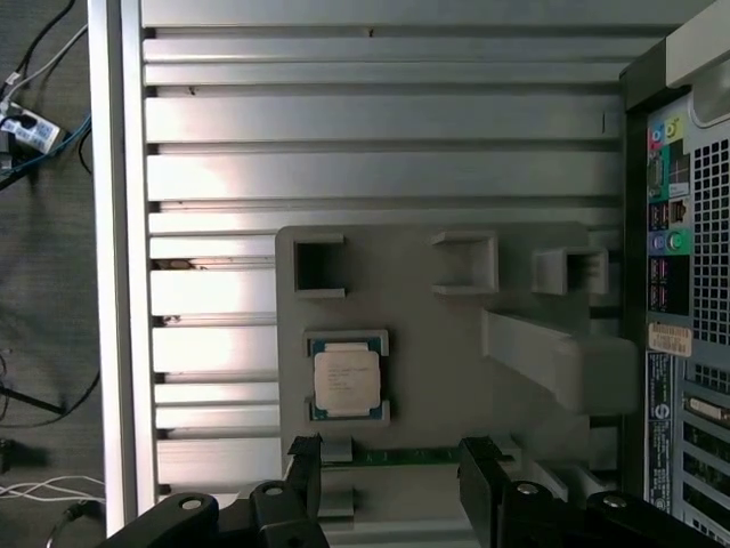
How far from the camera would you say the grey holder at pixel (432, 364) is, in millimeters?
312 millimeters
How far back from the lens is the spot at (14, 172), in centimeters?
105.9 centimeters
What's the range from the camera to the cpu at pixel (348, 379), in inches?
11.6 inches
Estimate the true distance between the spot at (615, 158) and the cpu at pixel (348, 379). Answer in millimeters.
243 millimeters
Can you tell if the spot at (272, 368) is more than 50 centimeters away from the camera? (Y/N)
N
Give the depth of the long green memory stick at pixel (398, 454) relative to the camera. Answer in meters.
0.306 meters
